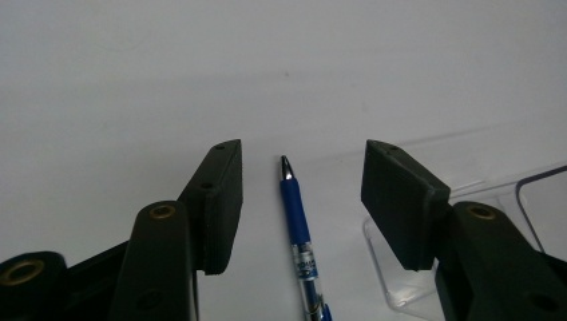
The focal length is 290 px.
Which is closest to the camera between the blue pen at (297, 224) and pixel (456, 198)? Pretty sure it's the blue pen at (297, 224).
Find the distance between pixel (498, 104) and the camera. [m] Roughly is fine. 0.26 m.
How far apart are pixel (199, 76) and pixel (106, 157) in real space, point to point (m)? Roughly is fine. Best guess: 0.08 m.
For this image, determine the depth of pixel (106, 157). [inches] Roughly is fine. Depth: 6 in.
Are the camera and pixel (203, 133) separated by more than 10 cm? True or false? True.
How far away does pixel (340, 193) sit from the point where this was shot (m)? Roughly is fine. Roughly 0.20 m.
